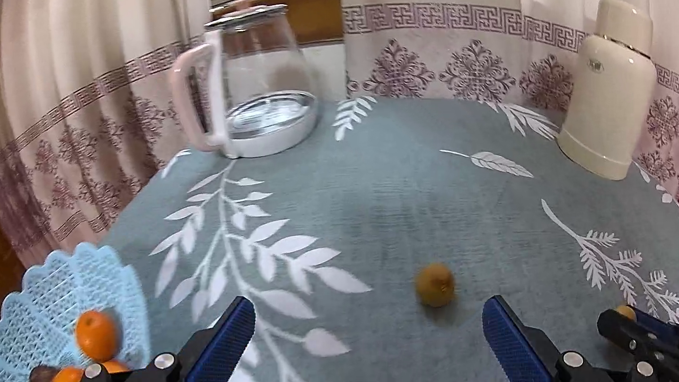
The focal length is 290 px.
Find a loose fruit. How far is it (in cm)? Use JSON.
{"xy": [434, 284], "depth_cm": 17.6}
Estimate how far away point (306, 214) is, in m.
0.258
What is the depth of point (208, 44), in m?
0.253
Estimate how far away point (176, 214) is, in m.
0.262
